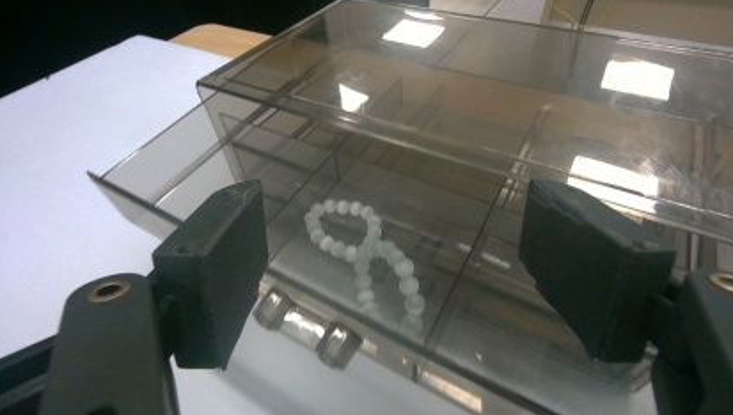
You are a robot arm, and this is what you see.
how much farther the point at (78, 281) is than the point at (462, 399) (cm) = 13.3
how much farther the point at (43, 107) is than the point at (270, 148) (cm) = 19.5
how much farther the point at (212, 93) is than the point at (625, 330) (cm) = 11.2
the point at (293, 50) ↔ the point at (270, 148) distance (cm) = 6.4
